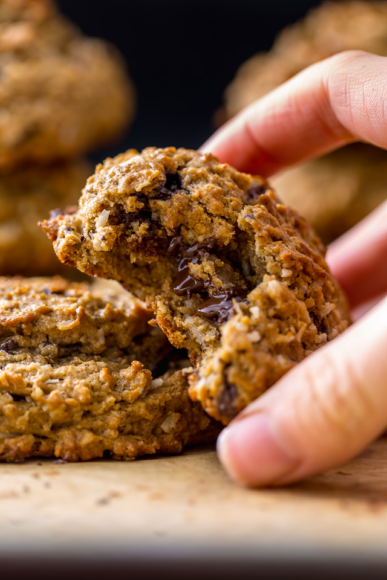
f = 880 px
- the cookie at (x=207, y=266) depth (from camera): 19.7cm
